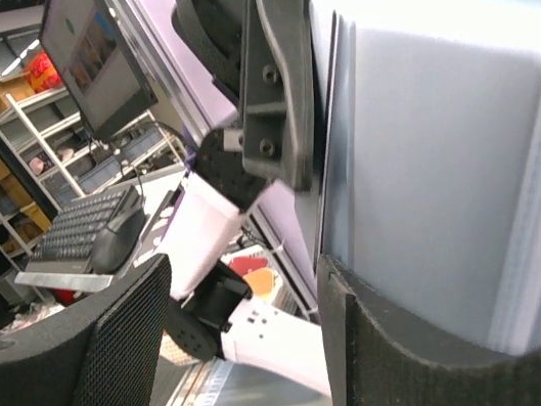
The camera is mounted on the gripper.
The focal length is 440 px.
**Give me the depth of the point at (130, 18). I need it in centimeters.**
Its depth is about 63.6 cm.

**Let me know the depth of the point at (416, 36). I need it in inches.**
Roughly 4.1 in.

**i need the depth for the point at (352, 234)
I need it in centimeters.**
I'd say 13.9 cm.

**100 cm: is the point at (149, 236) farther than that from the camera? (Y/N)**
N

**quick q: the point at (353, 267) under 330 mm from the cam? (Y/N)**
Y

